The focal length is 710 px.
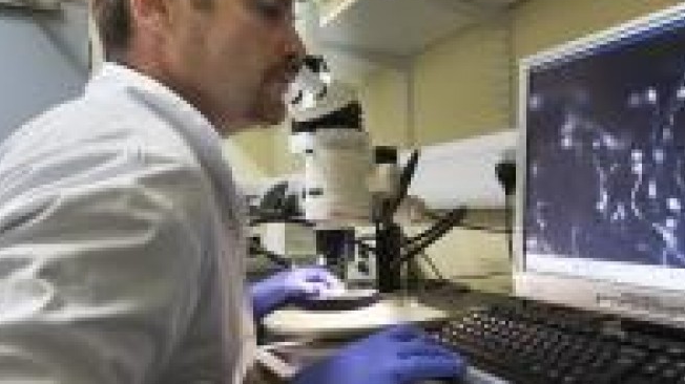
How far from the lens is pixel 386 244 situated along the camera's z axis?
1.45 m

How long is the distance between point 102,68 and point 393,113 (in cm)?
141

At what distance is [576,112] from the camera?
94 centimetres

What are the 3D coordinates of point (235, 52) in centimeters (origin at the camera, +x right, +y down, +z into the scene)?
(-14, -19, 98)

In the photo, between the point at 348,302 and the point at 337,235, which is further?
the point at 337,235

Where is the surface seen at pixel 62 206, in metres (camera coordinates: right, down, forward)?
(-0.22, 0.01, 0.58)

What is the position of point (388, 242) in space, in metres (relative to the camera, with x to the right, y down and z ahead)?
(0.09, 0.10, 1.44)

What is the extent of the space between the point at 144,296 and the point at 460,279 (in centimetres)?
116

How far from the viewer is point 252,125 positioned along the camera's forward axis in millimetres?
1118

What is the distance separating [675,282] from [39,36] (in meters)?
2.88

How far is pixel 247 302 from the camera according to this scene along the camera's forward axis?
3.57ft

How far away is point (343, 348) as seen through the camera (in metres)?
0.94

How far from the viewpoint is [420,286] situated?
1.57 m

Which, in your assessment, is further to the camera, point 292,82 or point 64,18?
point 64,18

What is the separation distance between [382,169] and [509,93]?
0.44 m

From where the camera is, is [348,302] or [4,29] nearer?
[348,302]

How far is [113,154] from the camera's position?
2.08 feet

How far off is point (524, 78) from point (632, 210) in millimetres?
309

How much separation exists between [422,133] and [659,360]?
1.51m

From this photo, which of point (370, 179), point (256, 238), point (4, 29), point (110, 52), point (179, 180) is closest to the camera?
point (179, 180)

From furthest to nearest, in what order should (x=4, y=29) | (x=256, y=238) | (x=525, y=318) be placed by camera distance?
(x=4, y=29) > (x=256, y=238) > (x=525, y=318)

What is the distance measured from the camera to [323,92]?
1.37m

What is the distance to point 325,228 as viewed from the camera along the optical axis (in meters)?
1.42
